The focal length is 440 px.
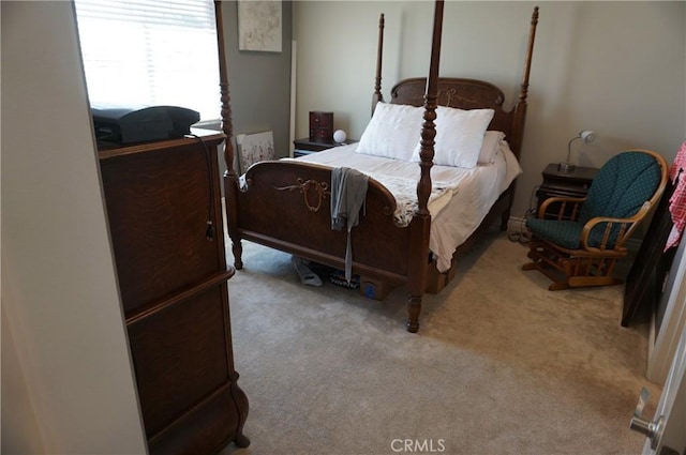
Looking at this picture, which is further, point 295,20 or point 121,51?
point 295,20

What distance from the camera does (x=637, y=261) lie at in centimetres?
300

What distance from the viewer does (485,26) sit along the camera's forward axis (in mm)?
3752

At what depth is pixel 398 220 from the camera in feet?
7.72

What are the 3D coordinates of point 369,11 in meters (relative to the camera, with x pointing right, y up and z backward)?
(0.25, 2.08, -4.24)

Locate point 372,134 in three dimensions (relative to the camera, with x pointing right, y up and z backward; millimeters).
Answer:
(254, 804, -3801)

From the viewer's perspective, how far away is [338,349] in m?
2.32

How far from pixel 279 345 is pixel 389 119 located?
2.24m

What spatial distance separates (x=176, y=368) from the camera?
4.56ft

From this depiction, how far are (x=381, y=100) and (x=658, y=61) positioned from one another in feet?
7.26

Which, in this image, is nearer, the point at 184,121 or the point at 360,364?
the point at 184,121

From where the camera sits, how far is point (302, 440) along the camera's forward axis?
1757mm

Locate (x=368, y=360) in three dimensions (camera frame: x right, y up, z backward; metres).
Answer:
(0.13, -0.68, -2.24)

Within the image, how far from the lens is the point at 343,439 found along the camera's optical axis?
1768mm

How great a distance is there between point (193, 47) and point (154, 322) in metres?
3.33

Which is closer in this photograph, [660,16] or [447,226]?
[447,226]

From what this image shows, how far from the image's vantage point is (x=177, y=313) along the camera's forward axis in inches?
53.1

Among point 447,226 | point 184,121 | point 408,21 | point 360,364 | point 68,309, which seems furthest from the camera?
point 408,21

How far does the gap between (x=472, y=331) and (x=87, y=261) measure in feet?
7.16

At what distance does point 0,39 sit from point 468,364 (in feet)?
7.17

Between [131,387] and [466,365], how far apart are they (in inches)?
68.0

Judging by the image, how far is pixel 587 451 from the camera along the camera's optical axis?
5.74 ft

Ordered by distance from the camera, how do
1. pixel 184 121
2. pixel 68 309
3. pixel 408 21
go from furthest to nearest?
pixel 408 21 → pixel 184 121 → pixel 68 309
